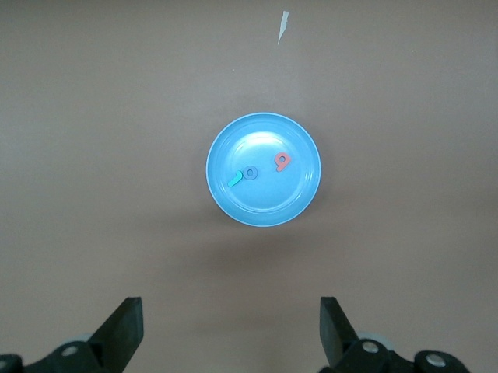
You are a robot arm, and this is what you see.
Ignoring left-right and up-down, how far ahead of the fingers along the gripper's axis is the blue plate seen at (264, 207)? ~37.9 cm.
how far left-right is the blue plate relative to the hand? 3.4 cm right.
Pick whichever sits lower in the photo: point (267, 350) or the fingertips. Point (267, 350).
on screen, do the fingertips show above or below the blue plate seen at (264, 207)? Below.
